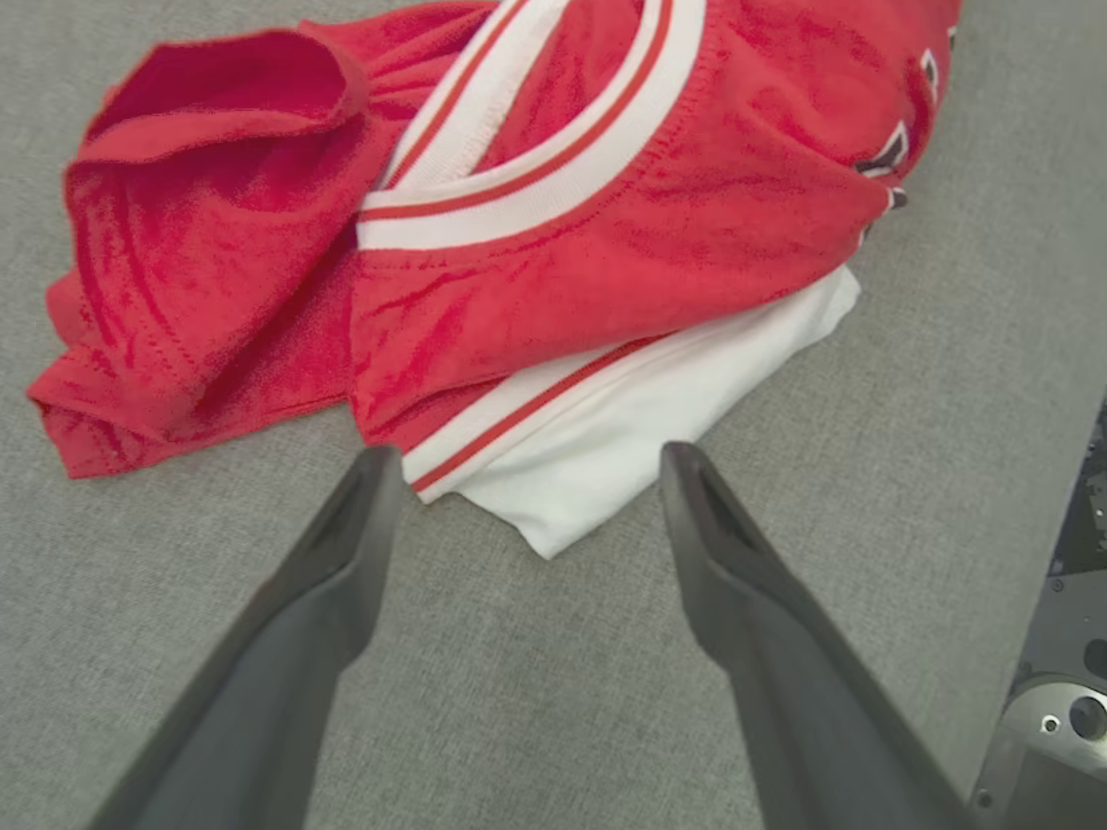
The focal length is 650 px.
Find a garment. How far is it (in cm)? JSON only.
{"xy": [633, 179], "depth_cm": 17.5}
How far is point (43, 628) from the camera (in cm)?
19.2
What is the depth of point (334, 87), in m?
0.168
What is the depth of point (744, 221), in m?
0.171
